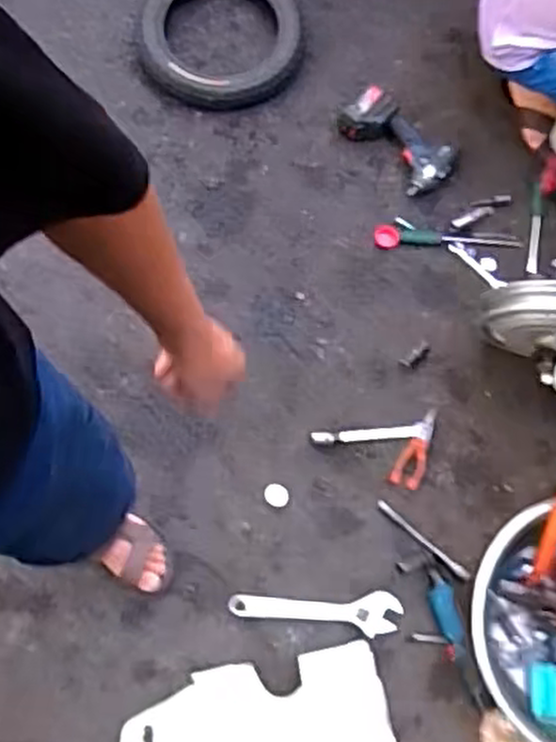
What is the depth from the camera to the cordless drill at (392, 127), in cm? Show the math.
Edge pixels: (351, 102), (444, 185)
True size across the line of sight ≈ 26.0 cm
Apparent size = sqrt((444 - 351)^2 + (185 - 102)^2) = 125 px
Focal length ≈ 750 px
Depth = focal length * true size / apparent size = 750 * 26.0 / 125 = 156.0 cm
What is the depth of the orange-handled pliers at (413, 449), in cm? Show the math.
Edge pixels: (432, 411), (401, 488)
True size across the line of sight ≈ 15.7 cm
Apparent size = sqrt((432 - 401)^2 + (488 - 411)^2) = 83 px
Depth = focal length * true size / apparent size = 750 * 15.7 / 83 = 141.9 cm
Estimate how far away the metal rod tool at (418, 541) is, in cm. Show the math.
Edge pixels: (376, 507), (467, 582)
True size across the line of sight ≈ 21.4 cm
Apparent size = sqrt((467 - 376)^2 + (582 - 507)^2) = 118 px
Depth = focal length * true size / apparent size = 750 * 21.4 / 118 = 136.0 cm
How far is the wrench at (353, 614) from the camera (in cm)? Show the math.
Edge pixels: (229, 613), (403, 608)
True size across the line of sight ≈ 30.6 cm
Apparent size = sqrt((403 - 229)^2 + (613 - 608)^2) = 174 px
Depth = focal length * true size / apparent size = 750 * 30.6 / 174 = 131.9 cm
